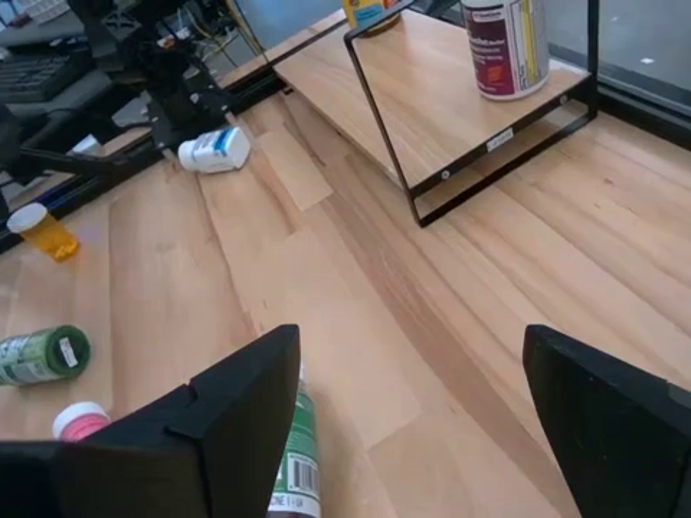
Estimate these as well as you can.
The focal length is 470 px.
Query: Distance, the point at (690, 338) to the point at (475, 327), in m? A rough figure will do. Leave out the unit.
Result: 0.13
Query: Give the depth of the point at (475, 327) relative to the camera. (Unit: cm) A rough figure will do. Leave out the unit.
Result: 33
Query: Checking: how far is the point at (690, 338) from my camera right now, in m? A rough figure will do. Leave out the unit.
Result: 0.27
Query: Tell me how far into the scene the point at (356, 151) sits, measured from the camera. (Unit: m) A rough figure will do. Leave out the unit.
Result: 0.54
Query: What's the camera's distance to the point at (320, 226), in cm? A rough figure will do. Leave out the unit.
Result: 48
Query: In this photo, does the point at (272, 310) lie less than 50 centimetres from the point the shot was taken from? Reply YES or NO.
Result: YES
